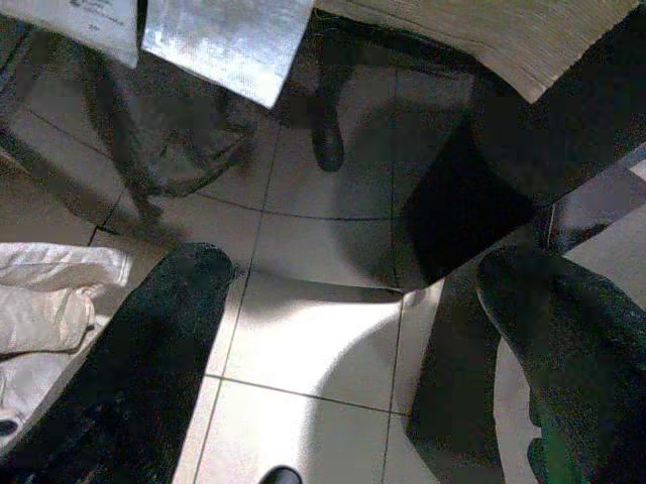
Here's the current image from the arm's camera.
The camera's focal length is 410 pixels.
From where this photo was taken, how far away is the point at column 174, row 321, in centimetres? Looks like 7.1 centimetres.
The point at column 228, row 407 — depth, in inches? About 25.1 inches from the camera.
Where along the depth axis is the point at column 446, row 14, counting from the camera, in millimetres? Depth: 177 millimetres.
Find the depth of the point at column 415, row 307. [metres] Approximately 0.724 metres.
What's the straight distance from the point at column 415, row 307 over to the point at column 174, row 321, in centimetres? Looks like 69.1 centimetres.
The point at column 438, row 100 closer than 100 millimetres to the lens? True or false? false
